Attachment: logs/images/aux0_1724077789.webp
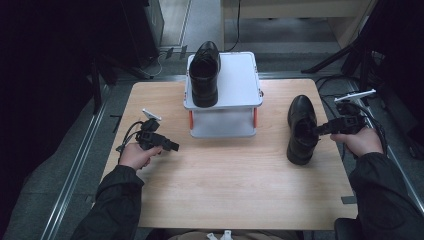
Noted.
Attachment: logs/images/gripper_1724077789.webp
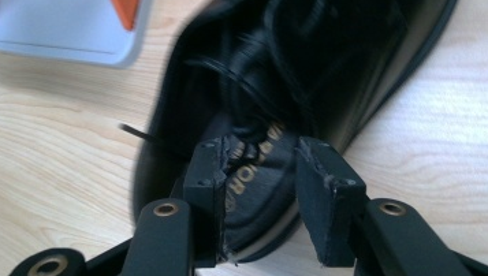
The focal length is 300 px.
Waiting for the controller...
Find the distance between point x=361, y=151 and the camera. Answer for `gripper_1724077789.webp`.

~19 cm

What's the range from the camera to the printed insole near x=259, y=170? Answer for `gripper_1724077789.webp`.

~15 cm

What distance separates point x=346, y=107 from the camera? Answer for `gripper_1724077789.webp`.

~14 cm

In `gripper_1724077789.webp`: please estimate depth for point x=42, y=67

~32 cm

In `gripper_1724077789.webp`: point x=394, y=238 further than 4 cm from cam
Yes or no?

yes

